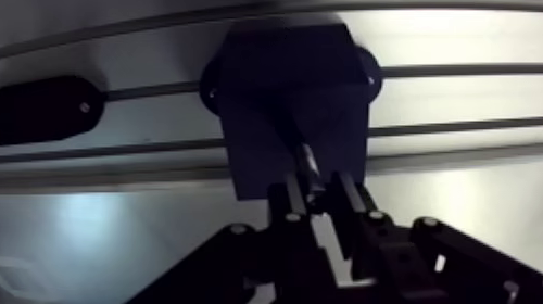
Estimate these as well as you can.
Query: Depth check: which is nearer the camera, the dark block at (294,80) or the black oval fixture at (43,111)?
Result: the dark block
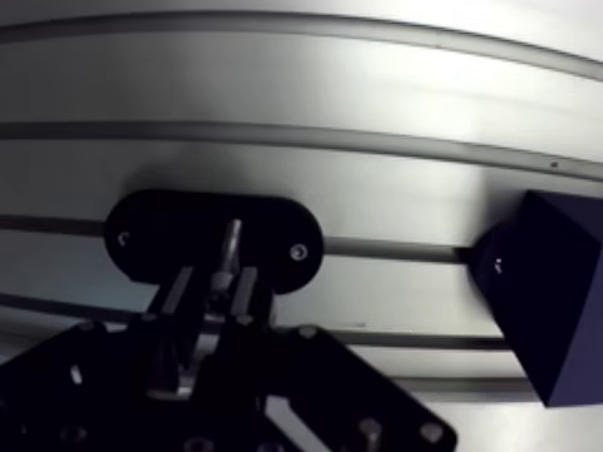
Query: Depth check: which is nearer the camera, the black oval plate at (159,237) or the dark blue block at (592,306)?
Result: the dark blue block
